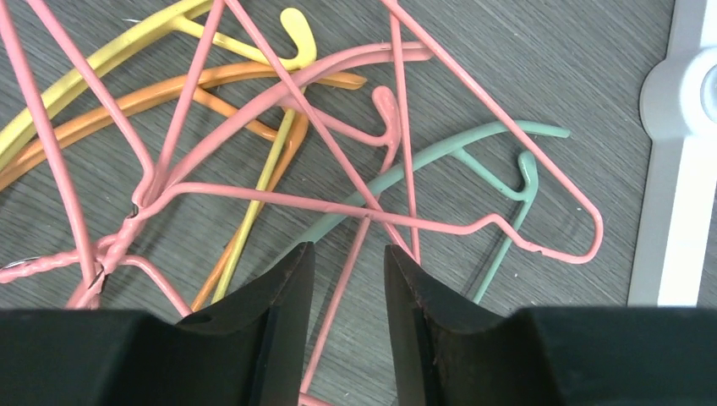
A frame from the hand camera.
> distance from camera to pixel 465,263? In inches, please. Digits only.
8.3
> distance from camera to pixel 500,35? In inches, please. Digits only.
8.1
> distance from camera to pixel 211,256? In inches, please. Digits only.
7.2
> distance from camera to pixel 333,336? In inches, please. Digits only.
7.8
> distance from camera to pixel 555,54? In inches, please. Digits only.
8.4
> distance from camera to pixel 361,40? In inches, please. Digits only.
7.5
